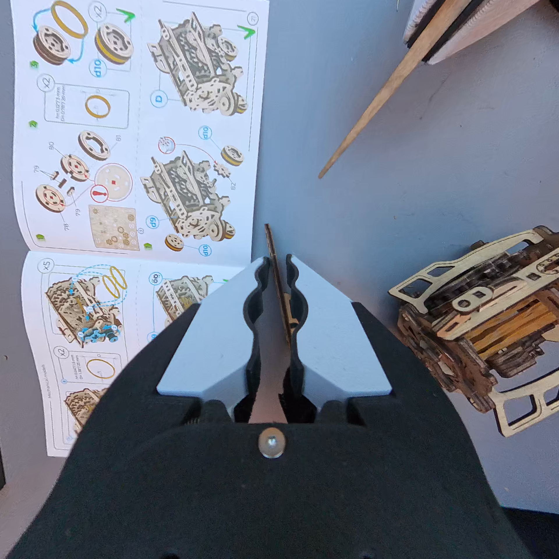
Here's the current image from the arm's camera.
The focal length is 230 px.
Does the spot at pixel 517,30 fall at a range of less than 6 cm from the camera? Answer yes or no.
No.
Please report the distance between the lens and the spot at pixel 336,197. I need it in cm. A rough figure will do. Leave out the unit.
15
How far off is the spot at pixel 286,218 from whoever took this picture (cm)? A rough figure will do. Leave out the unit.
15
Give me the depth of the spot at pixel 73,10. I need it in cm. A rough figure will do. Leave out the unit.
13
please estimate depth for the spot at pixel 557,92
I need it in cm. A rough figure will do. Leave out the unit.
14
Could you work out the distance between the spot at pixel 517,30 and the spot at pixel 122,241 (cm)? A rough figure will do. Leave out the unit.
27
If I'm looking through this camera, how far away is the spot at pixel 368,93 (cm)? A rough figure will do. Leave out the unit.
14
